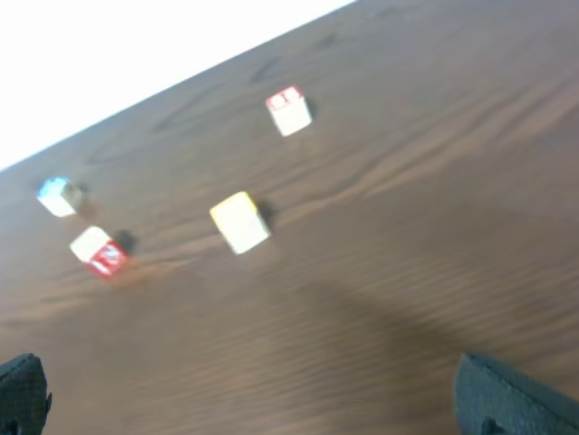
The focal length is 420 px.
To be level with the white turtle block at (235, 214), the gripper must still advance 225 millimetres.
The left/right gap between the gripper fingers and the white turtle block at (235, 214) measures 8 millimetres to the left.
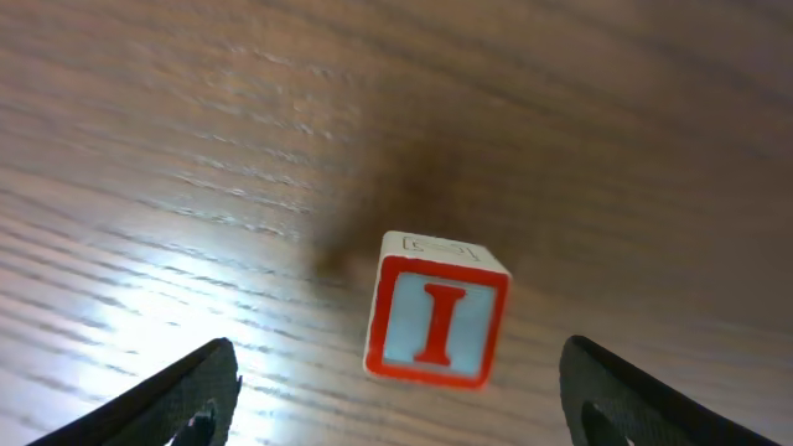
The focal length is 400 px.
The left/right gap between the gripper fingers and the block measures 11 millimetres to the right.
